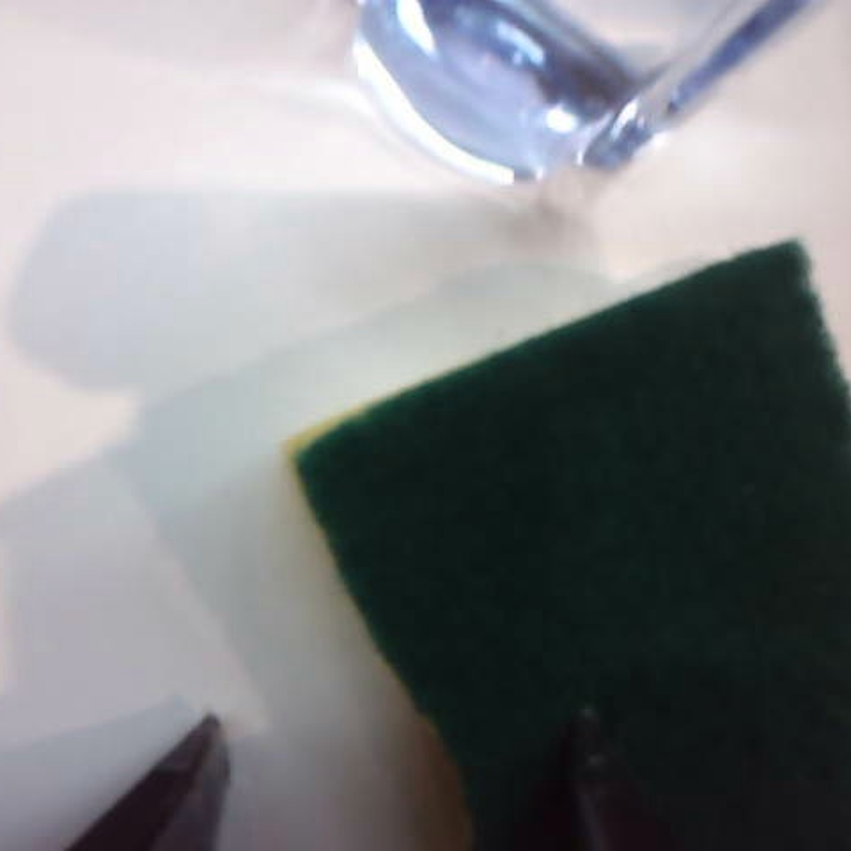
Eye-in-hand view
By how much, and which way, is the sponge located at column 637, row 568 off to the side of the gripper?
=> 31 millimeters right, more or less.
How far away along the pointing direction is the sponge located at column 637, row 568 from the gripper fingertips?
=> 20 millimeters forward.
